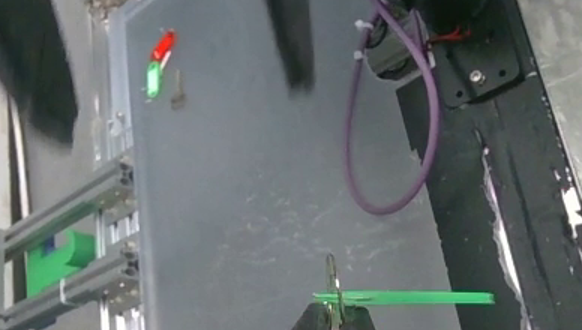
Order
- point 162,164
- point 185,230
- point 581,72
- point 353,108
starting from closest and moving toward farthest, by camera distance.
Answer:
point 581,72 → point 353,108 → point 185,230 → point 162,164

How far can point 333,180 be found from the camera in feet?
2.064

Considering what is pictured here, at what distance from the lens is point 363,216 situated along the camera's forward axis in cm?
59.3

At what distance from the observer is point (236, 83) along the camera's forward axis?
765mm

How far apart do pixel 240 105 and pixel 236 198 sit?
0.108 meters

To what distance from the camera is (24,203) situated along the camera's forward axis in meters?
2.639

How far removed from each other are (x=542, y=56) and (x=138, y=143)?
1.707ft

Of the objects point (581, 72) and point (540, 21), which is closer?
point (581, 72)

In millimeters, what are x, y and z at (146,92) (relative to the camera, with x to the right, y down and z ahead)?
(-183, -91, 874)

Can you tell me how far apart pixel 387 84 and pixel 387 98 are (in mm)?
14

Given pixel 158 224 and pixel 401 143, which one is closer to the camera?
pixel 401 143

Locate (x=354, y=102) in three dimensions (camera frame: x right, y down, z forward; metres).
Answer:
(0.063, -0.059, 0.639)

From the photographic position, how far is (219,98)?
0.776 meters

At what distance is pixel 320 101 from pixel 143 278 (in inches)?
11.92

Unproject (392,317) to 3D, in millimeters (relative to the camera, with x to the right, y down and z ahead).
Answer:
(87, 130, 544)

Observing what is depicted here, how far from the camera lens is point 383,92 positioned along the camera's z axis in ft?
2.034

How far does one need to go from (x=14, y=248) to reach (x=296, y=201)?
0.507 meters

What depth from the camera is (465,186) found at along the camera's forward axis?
53.1 centimetres

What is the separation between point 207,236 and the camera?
0.725m

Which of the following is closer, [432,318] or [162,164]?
[432,318]

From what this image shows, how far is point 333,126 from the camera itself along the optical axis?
0.649m

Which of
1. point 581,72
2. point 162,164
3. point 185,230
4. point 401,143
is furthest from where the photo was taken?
point 162,164

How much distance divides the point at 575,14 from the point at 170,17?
21.03 inches
